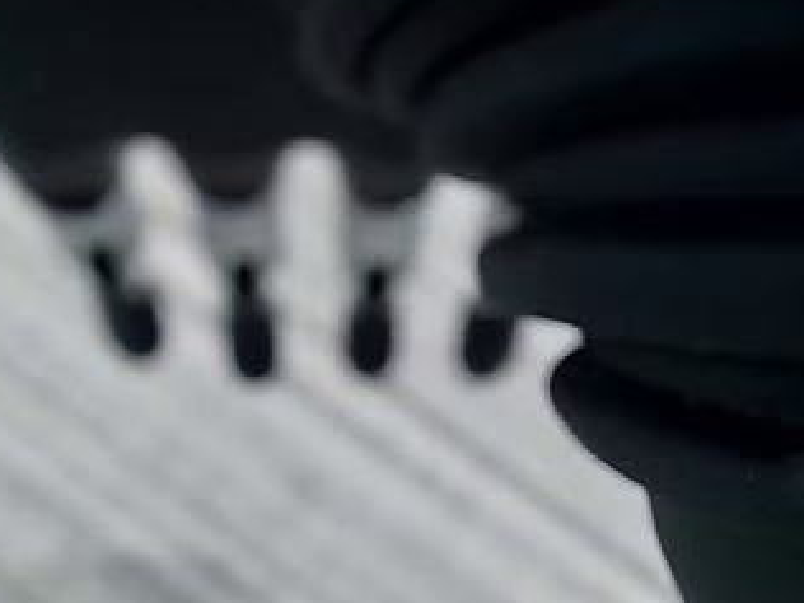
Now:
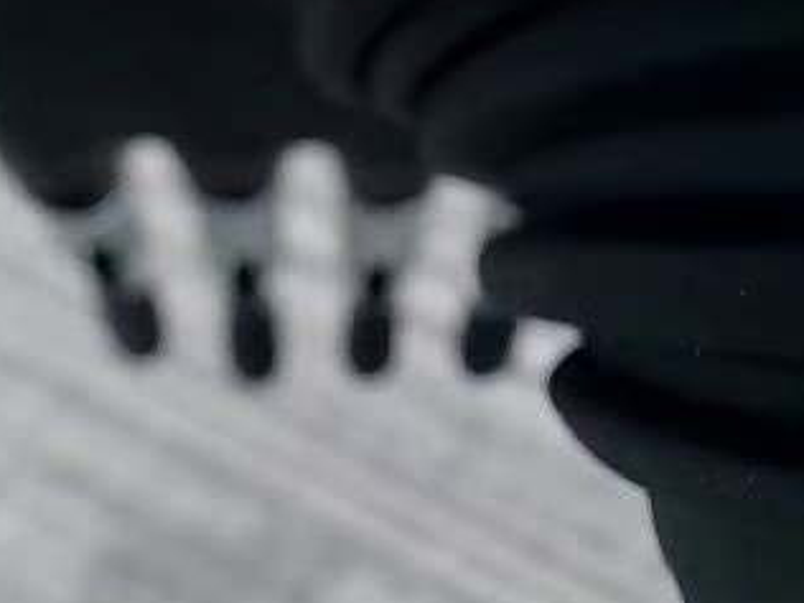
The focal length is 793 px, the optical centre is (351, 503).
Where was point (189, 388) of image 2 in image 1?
out of view
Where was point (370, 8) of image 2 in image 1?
on the gripper
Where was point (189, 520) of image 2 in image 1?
out of view
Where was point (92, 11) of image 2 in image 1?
on the gripper
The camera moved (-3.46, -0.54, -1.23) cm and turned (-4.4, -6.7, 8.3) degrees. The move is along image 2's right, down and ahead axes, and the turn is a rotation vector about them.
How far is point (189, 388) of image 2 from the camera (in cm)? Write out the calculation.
Match in image 1: out of view, so can't triangulate
Depth by eye ~ 28.6 cm
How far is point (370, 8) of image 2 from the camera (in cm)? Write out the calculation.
Match in image 1: it moves with the camera, so can't triangulate
Depth by eye ~ 6.4 cm
